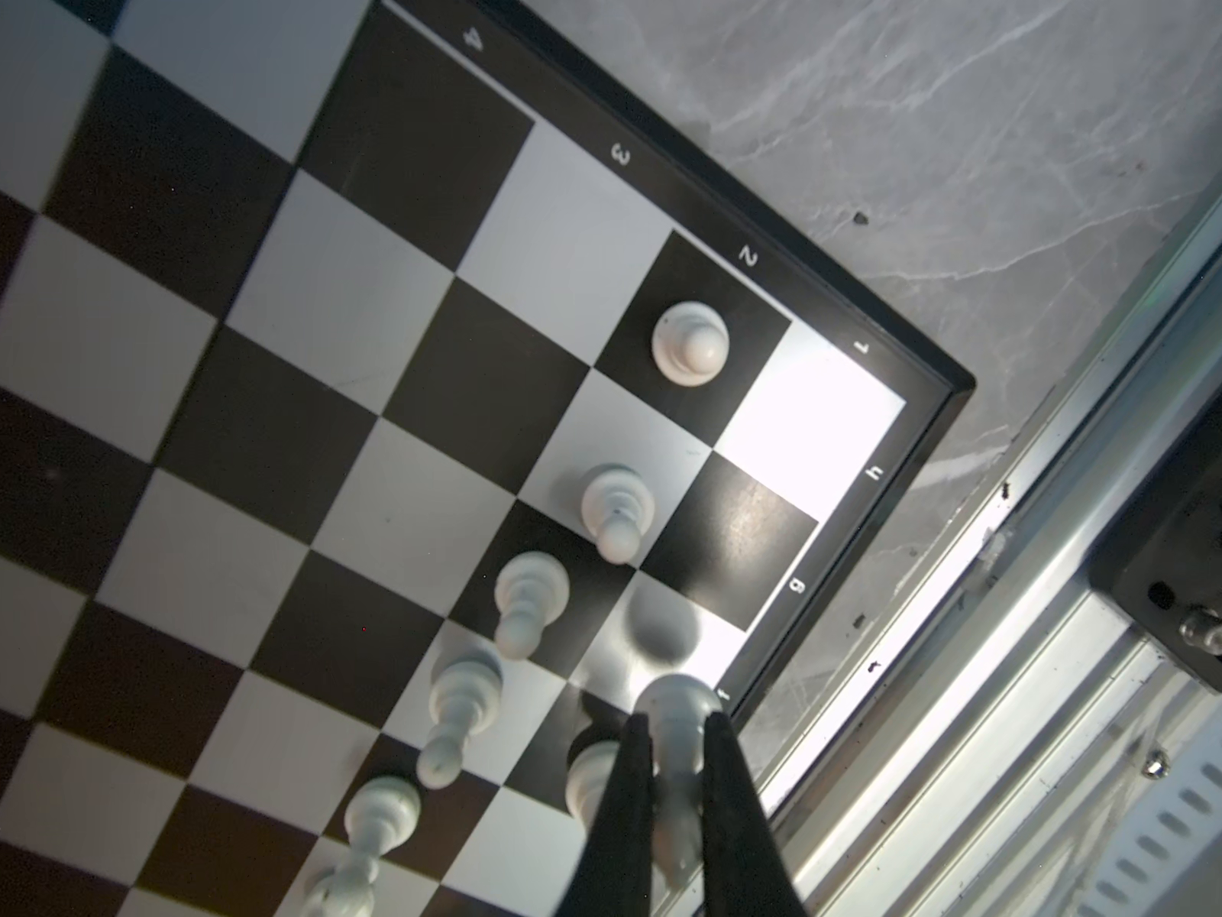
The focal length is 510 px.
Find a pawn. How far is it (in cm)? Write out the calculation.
Pixel: (690, 335)
Opposite edges: (652, 343), (728, 343)
Span in the image = 728 - 652 = 76 px
Physical span: about 1.6 cm
Depth = focal length * physical span / span in the image = 510 * 1.6 / 76 = 10.7 cm
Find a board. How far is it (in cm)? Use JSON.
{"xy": [348, 234], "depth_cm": 10.0}
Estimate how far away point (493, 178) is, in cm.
10.1
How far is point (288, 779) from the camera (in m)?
0.122
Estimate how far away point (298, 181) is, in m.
0.097
